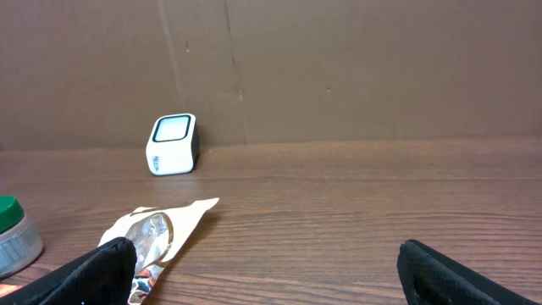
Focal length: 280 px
Prompt: Where along the depth axis is point 453,61, counting from the camera in millimeters?
Response: approximately 506 mm

Prompt: Point 449,54 is how far from the camera in millimeters?
Response: approximately 502 mm

Prompt: closer to camera: point 480,116 or point 259,250?
Response: point 259,250

Prompt: Is it point 130,53 or point 217,238 that's closer to the camera?
Response: point 217,238

Prompt: What's the distance between point 449,54 and point 480,116 in millimeters?
Response: approximately 144 mm

Prompt: Taking depth into account, what's the distance between point 217,238 and point 25,57 in millimeters?
Response: approximately 691 mm

